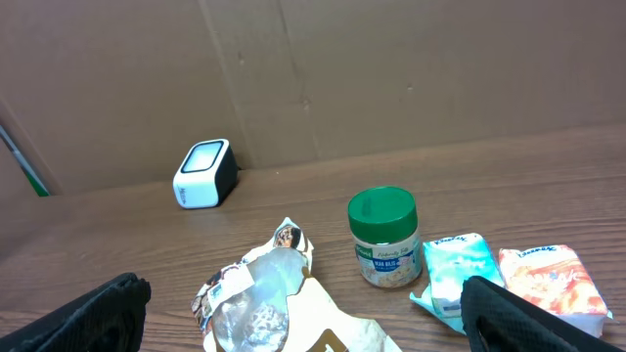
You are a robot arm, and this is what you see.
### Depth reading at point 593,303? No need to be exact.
196 millimeters

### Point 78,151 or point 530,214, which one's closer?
point 530,214

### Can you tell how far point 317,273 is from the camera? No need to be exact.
364 millimeters

